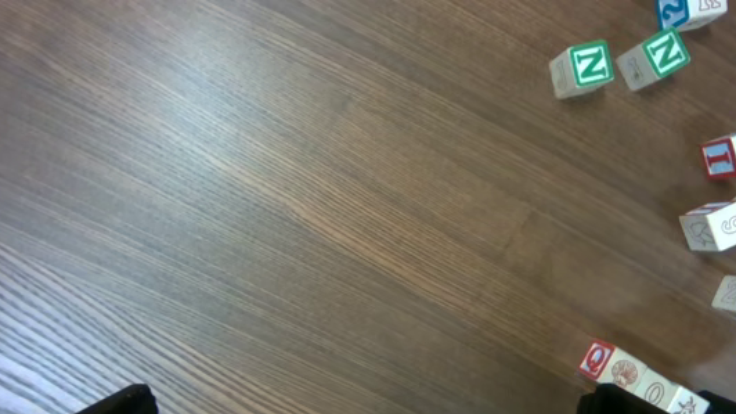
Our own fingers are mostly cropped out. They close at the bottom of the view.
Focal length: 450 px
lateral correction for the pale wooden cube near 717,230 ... right
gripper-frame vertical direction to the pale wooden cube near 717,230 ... down
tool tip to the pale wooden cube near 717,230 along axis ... 23.6 cm
